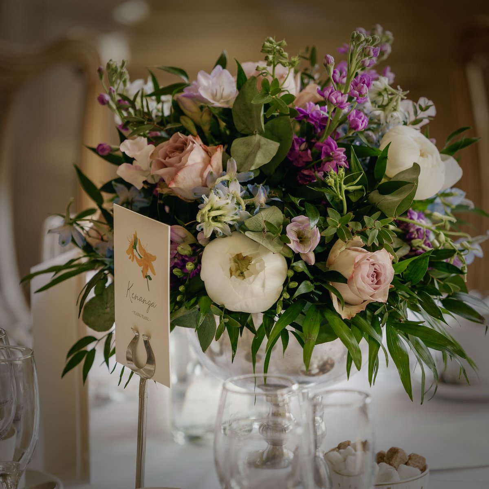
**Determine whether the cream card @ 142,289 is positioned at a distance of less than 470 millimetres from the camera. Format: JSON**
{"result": false}

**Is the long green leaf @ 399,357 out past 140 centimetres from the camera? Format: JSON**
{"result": false}

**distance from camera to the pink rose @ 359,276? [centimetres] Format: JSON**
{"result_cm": 70.9}

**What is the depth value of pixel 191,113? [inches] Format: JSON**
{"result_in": 33.0}

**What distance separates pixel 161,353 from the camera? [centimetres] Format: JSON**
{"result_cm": 70.6}

